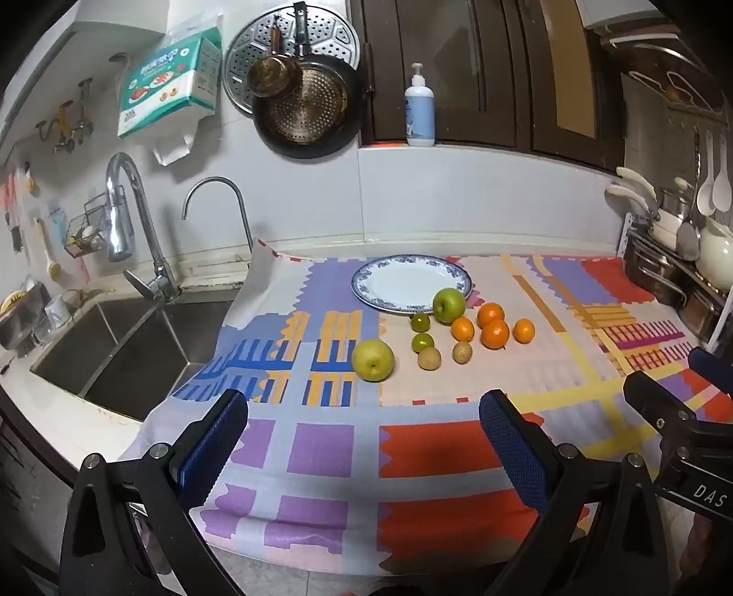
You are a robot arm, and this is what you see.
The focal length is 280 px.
### Which of pixel 554,428 and pixel 565,365 is at the greater distance from the camera? Answer in JSON.
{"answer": "pixel 565,365"}

### Any idea how far pixel 565,365 is from pixel 219,172 (m)? Answer in JSON.
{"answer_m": 0.748}

### Ranking pixel 469,503 and pixel 219,172 by distance from the camera, which comes out farther? Answer in JSON.
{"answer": "pixel 219,172"}

### Which one is closer to the lens, pixel 584,278 or pixel 359,439, in this image? Answer in JSON.
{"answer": "pixel 359,439"}

### So how far away from us is pixel 381,312 in this picture (m)? Answer in JSON.
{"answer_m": 0.448}

